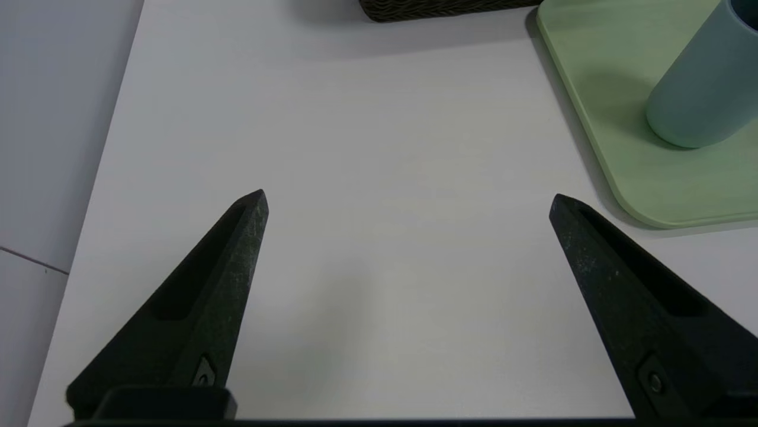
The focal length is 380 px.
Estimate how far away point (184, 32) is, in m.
0.409
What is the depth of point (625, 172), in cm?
30.2
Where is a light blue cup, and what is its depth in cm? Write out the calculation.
Pixel: (705, 89)
Opposite edges: (702, 25), (702, 147)
Size in the image = 147 − 25 = 122 px
True size ≈ 9.0 cm
Depth = focal length × true size / size in the image = 380 × 9.0 / 122 = 28.0 cm
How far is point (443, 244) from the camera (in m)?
0.284
